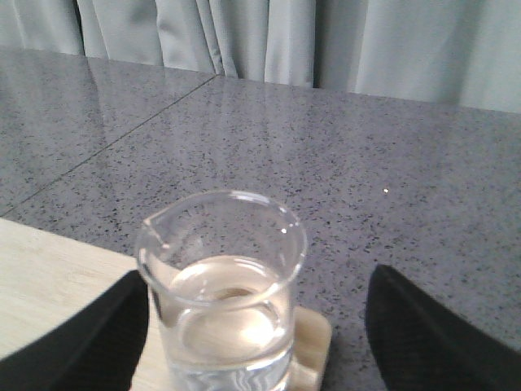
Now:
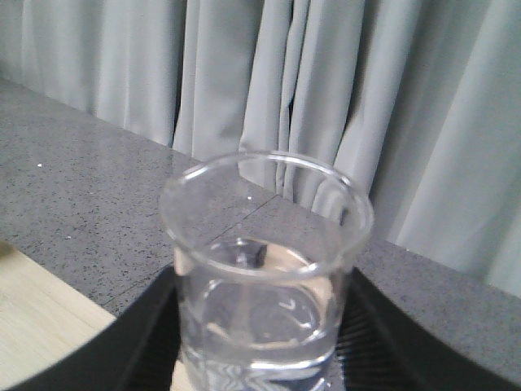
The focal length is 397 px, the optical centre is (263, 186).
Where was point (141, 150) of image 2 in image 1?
[46, 64]
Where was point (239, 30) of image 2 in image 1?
out of view
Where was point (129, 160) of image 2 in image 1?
[33, 75]
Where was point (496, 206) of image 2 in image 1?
[457, 11]
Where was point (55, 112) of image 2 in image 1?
out of view
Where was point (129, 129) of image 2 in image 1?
[30, 48]
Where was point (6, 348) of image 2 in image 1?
out of view
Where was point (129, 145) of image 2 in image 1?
[33, 62]
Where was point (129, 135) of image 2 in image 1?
[32, 53]
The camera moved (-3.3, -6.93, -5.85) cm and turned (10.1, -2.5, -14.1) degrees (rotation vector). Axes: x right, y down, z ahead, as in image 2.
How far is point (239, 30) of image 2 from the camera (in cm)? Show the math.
In image 1: out of view, so can't triangulate
Estimated depth ≈ 54.8 cm
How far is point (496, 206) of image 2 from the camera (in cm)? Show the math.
In image 1: (457, 11)
Lens distortion: small
With the camera's turn undone = (457, 11) rotated by (-10.1, 2.5, 14.1) degrees = (496, 138)
Disparity in y = 138 - 206 = -68 px
Pixels from centre = 138 - 186 = -48 px
Depth = (focal length * move down - pixels from centre * move ahead) / disparity = (397 * (-6.93) - (-48) * (-5.85)) / (-68) = (-2751.21 - 280.8) / (-68) = -3032.01 / (-68) = 44.6 cm
